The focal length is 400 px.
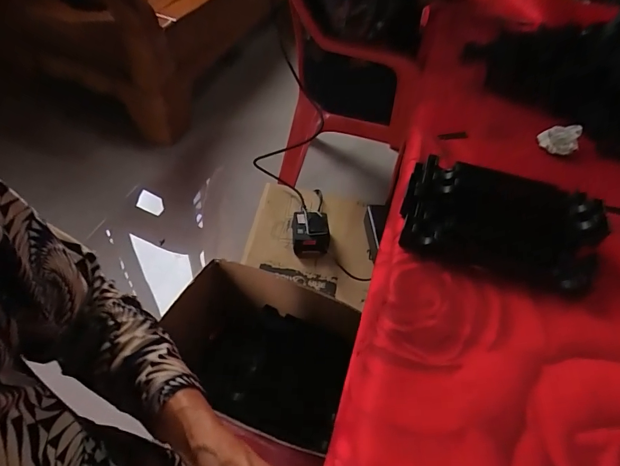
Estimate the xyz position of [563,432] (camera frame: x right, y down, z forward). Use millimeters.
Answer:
(219, 172, 349)

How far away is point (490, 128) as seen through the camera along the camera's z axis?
2.155 feet

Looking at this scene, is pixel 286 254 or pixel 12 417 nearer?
pixel 12 417

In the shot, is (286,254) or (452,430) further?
(286,254)

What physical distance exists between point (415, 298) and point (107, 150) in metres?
1.23

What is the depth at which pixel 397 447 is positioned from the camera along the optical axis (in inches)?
13.01

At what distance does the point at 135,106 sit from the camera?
1.20 metres

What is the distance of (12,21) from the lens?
104.7cm

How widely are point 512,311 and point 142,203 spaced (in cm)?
154.8

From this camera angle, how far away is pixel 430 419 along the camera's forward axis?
1.134 ft

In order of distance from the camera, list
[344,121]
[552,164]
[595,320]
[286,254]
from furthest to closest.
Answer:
[344,121] > [286,254] > [552,164] > [595,320]

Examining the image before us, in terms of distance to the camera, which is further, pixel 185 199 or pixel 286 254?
pixel 185 199

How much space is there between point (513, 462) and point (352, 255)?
0.56 m

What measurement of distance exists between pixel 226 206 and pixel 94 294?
140.0cm

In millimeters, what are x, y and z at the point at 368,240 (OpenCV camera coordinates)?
(132, 17, 912)

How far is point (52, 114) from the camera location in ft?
4.13

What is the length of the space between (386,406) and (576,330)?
221mm

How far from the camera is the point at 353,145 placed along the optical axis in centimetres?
134.4

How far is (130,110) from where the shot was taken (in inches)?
47.56

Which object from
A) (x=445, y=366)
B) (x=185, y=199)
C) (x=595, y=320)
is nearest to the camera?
(x=445, y=366)

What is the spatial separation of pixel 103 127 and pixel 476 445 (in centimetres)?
132.2

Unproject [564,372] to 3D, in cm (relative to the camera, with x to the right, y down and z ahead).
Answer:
(24.5, 13.4, 38.8)

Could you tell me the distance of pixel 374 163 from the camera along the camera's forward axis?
1361 millimetres
